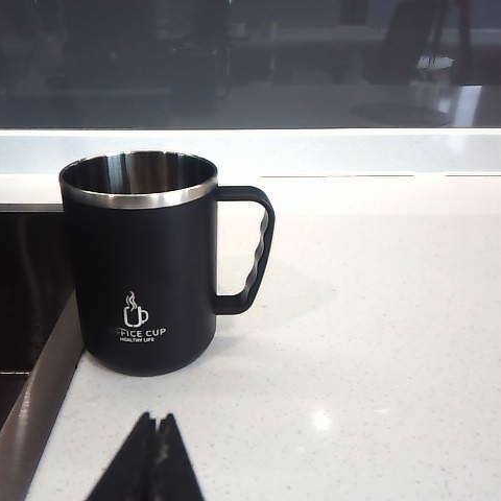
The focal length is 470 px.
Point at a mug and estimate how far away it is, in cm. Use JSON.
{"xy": [142, 271], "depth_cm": 23.4}
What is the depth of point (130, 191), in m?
0.286
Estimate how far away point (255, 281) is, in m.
0.275
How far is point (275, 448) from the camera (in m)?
0.222
